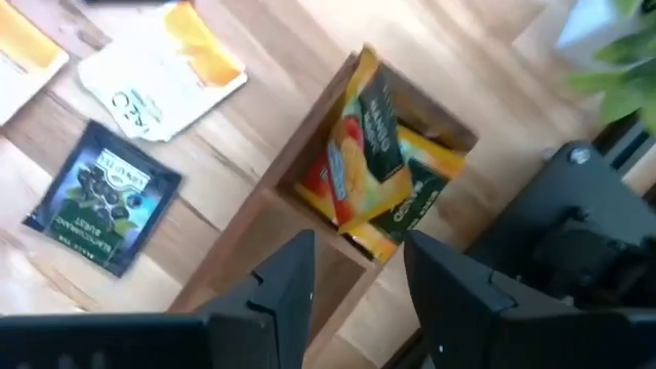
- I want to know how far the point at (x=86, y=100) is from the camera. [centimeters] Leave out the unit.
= 20
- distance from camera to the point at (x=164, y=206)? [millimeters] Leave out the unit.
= 209
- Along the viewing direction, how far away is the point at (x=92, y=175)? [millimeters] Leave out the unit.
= 204
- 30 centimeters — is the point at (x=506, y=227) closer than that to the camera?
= yes
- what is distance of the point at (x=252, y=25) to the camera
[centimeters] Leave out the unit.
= 21
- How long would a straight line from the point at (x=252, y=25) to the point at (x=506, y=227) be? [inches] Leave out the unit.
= 8
